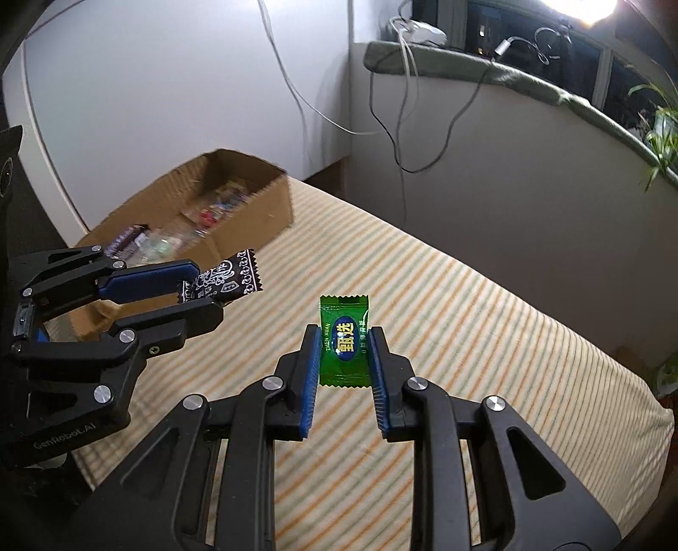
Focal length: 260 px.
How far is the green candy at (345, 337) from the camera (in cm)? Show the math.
Actual span ≈ 4.5 cm
Edge pixels: (345, 296), (345, 386)
Span in pixels = 386 - 296 = 90 px
Depth = focal length · actual span / span in pixels = 260 · 4.5 / 90 = 13.0 cm
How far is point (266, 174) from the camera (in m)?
0.28
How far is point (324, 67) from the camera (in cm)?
44.2
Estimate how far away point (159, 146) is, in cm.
29.4
